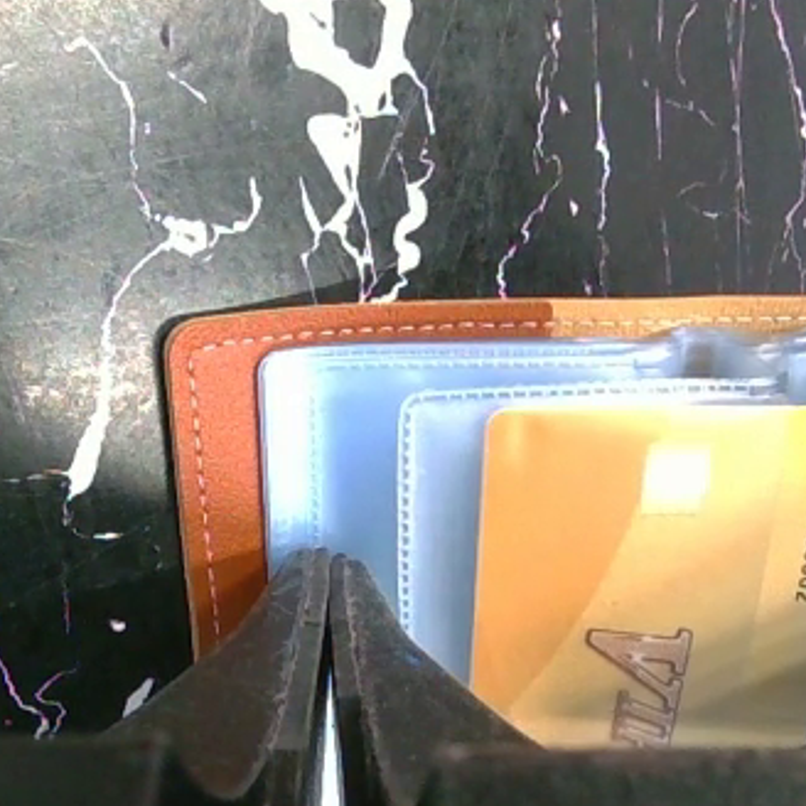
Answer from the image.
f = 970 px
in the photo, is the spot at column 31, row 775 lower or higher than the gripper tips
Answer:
lower
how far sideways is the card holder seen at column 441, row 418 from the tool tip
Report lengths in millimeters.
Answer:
right by 17 mm
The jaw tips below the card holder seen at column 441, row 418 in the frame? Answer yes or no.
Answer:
yes
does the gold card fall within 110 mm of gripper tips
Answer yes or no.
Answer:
yes
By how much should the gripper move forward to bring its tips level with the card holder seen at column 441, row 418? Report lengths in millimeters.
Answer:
roughly 14 mm
